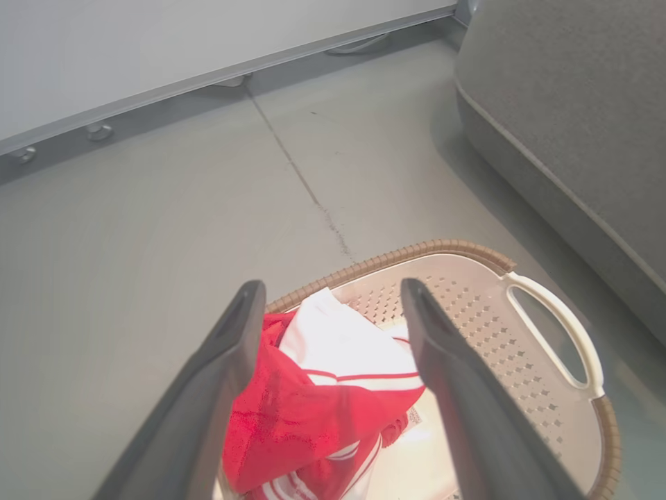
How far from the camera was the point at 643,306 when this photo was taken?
0.365m

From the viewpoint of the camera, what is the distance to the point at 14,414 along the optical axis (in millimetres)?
363

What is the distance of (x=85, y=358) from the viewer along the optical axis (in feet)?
1.302

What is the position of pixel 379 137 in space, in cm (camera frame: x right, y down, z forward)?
(8.1, -19.5, 59.3)

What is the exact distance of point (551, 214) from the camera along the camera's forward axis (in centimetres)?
43.2

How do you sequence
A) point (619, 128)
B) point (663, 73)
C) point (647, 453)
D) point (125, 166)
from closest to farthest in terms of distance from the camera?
point (663, 73)
point (619, 128)
point (647, 453)
point (125, 166)

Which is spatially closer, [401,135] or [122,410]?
[122,410]

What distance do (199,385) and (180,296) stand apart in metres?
0.404

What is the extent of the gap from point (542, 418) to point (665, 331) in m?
0.204

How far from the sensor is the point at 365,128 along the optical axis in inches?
23.70

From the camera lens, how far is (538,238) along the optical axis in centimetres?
50.3

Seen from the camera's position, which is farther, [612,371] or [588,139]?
[612,371]

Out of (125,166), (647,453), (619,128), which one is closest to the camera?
(619,128)

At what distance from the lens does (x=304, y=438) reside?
0.743 ft

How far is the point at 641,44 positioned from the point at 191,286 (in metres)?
0.530

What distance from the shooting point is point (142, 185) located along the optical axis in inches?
20.65

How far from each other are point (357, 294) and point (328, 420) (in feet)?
0.405

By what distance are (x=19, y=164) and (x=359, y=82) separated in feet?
1.963

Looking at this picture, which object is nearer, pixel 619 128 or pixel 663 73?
pixel 663 73

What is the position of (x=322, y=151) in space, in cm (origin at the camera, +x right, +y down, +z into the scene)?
(-1.7, -16.3, 57.1)

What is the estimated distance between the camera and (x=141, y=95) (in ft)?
1.669

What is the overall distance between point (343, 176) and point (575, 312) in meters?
0.389

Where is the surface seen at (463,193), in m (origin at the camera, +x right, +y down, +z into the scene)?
(0.209, -0.090, 0.542)
